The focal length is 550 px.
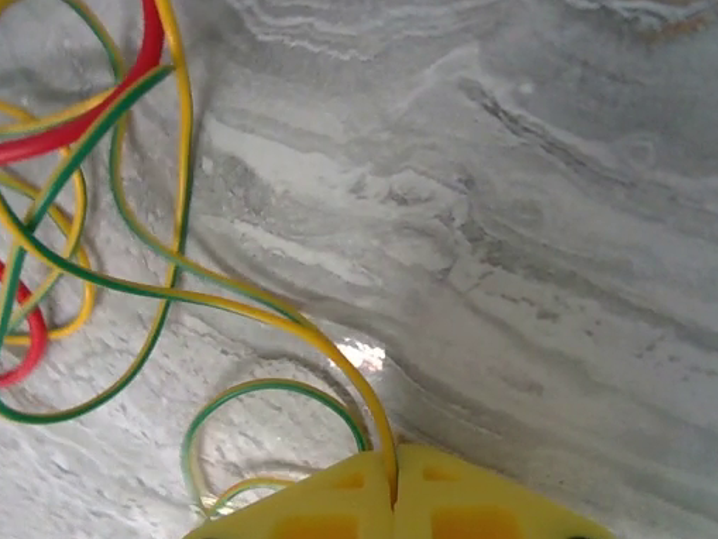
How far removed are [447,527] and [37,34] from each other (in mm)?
107

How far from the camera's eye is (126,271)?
108mm

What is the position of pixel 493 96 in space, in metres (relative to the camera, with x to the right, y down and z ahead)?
(0.018, -0.024, 0.075)

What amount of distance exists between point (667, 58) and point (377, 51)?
0.126ft

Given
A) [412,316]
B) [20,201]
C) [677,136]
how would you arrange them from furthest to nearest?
[20,201]
[412,316]
[677,136]

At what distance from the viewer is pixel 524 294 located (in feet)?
0.265

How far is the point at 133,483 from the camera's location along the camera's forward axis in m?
0.125

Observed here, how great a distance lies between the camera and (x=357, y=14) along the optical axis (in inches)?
3.09

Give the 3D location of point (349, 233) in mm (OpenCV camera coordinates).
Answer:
(-1, -6, 89)

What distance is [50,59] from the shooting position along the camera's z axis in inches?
3.97

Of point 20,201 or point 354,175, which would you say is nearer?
point 354,175

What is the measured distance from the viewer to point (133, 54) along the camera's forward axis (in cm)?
9.4

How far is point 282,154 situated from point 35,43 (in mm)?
52

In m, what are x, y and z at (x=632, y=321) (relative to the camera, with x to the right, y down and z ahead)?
(0.039, 0.007, 0.076)

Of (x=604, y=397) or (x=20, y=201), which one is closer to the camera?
(x=604, y=397)

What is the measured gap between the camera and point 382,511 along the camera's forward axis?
0.070 m

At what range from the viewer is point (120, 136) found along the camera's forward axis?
3.91 inches

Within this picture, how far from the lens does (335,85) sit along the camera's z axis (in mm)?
83

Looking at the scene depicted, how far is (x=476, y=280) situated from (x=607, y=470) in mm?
36

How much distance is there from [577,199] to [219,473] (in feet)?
0.289

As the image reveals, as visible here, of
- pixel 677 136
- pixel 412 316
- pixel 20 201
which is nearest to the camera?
pixel 677 136

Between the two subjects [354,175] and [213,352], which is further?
[213,352]

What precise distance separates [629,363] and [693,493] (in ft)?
0.075
